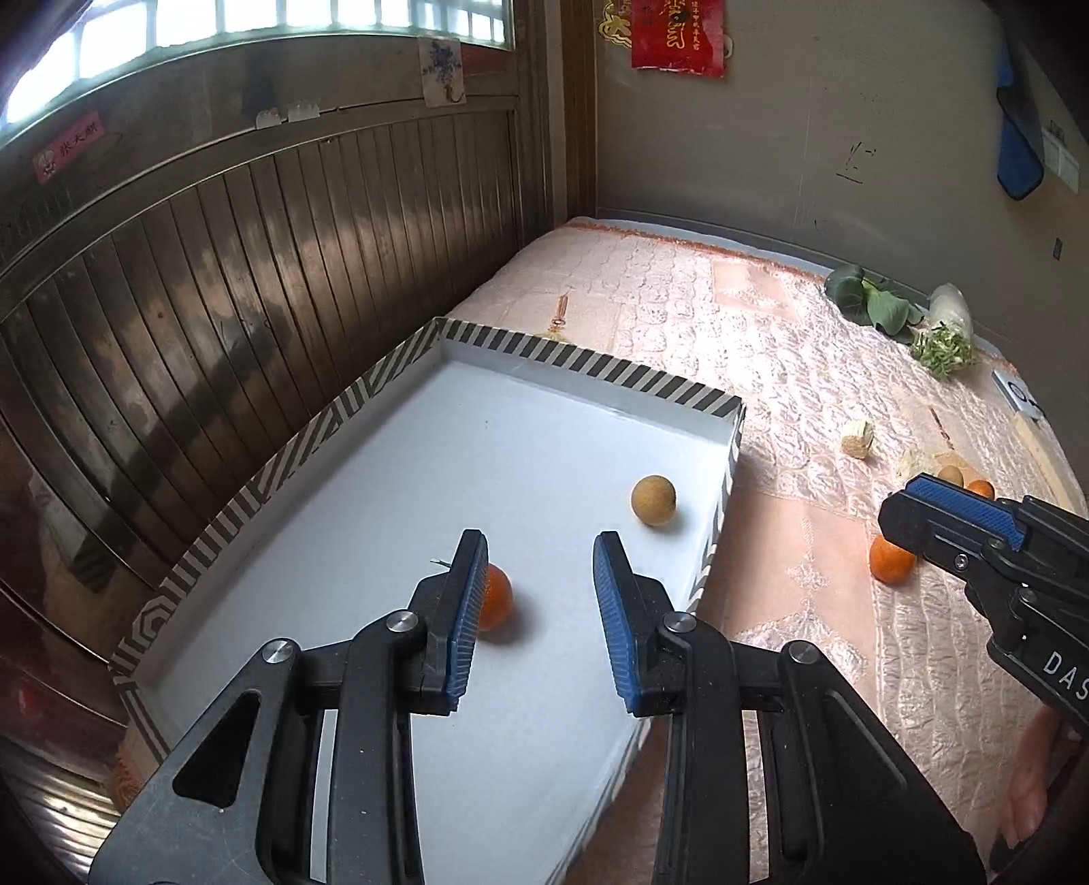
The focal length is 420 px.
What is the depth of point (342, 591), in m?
0.187
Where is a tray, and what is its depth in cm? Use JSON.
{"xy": [585, 365], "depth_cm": 26.5}
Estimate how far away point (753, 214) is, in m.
0.596
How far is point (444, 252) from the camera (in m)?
0.430
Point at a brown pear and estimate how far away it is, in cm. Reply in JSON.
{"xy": [655, 502], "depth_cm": 19.5}
